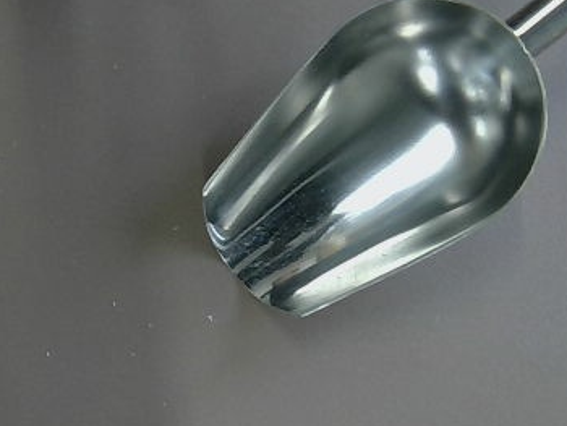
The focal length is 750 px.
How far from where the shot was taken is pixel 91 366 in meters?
0.33

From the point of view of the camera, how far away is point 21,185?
33.3cm

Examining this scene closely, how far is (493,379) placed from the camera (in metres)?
0.33

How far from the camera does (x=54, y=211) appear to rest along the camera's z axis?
1.092ft

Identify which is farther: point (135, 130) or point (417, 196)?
point (135, 130)

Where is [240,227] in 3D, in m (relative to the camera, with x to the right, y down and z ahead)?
(-0.018, 0.006, 0.320)

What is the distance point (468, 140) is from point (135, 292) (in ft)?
0.51

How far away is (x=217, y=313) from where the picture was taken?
1.084 feet

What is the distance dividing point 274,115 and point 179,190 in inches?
2.25

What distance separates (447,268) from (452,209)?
0.118ft

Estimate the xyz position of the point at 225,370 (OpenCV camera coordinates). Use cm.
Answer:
(-2.6, 7.0, 32.9)

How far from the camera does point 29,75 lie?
33.7 centimetres

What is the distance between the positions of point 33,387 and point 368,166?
0.18 m

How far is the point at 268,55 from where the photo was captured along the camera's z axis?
0.34 metres

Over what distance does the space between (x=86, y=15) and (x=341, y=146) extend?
13.1cm

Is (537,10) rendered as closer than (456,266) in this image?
Yes

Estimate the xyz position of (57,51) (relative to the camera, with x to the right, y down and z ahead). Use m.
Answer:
(-0.101, -0.072, 0.338)

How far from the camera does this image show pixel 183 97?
0.34 meters

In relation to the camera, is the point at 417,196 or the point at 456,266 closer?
the point at 417,196

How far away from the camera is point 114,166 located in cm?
33.4
